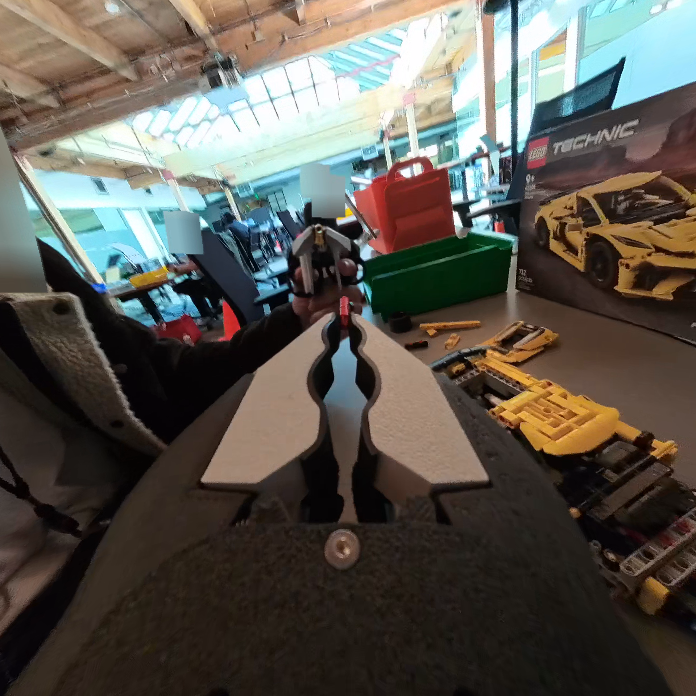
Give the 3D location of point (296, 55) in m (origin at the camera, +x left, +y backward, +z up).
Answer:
(0.709, -4.006, 4.011)

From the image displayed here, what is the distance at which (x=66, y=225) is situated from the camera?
4.424m

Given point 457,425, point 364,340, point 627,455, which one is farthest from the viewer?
point 627,455

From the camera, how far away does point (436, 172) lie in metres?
1.034

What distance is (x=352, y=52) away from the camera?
4688 mm

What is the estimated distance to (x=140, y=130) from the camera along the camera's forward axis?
4938mm

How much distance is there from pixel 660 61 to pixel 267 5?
15.291 feet

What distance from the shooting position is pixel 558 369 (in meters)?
0.361

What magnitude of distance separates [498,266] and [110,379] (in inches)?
25.62

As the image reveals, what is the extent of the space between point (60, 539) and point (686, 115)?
79.8 cm

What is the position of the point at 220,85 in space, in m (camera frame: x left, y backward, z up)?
(1.631, -3.738, 3.367)

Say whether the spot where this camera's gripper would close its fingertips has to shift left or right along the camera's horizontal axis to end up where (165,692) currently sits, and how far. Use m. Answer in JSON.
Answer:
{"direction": "left", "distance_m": 0.022}

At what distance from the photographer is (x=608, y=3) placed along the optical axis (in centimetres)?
386.8

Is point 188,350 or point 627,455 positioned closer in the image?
point 627,455

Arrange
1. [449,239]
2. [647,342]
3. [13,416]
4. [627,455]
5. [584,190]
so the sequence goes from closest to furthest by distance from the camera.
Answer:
[627,455], [13,416], [647,342], [584,190], [449,239]

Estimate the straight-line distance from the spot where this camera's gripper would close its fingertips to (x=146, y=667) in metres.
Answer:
0.130

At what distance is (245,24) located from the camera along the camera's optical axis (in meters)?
3.696

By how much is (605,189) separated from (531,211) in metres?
0.127

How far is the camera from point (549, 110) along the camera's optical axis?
1102 millimetres

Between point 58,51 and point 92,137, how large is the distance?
53.46 inches

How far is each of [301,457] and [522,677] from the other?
0.161ft

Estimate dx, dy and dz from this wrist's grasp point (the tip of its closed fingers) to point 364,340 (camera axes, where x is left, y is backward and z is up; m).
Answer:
(-0.007, 0.039, -0.012)

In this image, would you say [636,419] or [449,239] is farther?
[449,239]

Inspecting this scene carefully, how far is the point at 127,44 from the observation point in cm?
360.9

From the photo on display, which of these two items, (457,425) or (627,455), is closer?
(457,425)

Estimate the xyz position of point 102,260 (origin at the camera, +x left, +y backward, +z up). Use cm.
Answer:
(400.2, -475.1, 142.4)

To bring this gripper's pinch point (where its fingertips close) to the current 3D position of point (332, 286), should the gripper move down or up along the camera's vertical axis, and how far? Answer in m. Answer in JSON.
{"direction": "up", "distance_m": 0.058}
